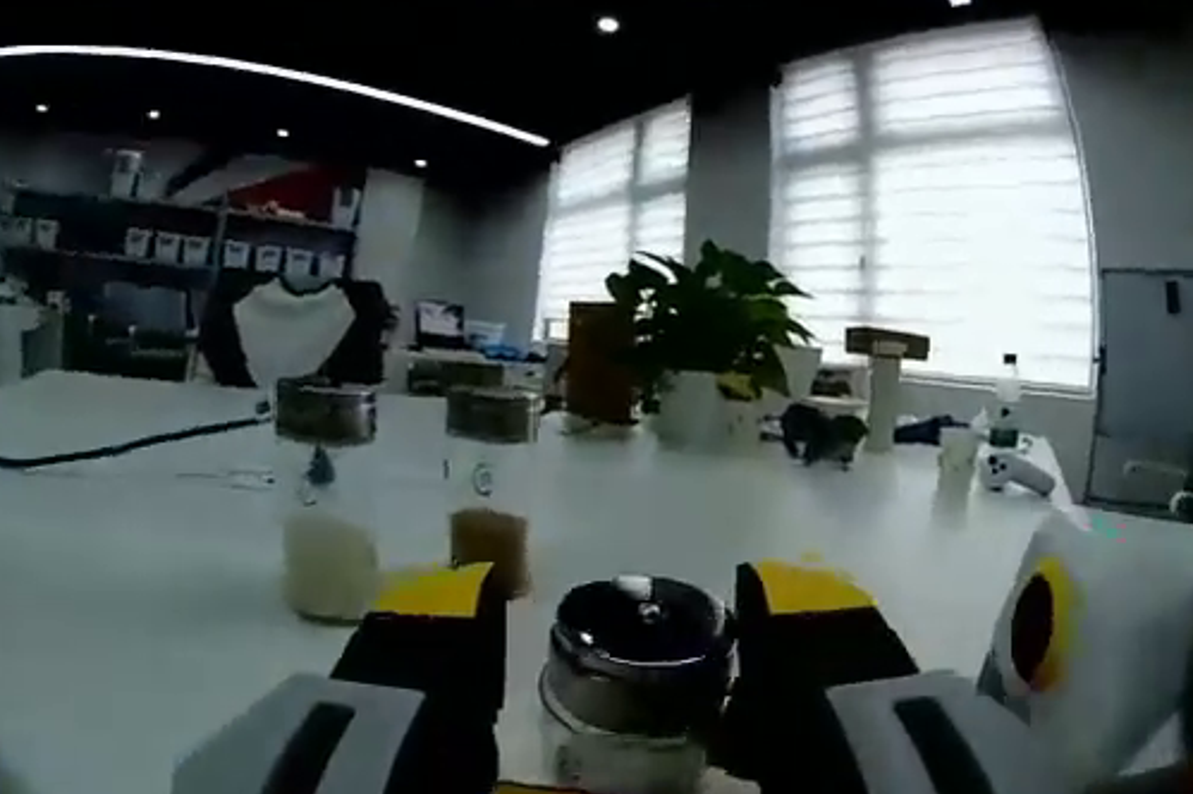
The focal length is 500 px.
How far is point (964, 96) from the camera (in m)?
1.80
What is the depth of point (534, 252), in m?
4.48
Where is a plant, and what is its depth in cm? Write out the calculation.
Pixel: (718, 316)
Opposite edges: (634, 340), (786, 308)
Apparent size = √((786 - 634)² + (340 - 308)²) = 155 px
Physical size ≈ 29.3 cm
Depth = focal length × physical size / apparent size = 500 × 29.3 / 155 = 94.5 cm
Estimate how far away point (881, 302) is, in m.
2.17
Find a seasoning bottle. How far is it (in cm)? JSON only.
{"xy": [491, 422], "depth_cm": 26.0}
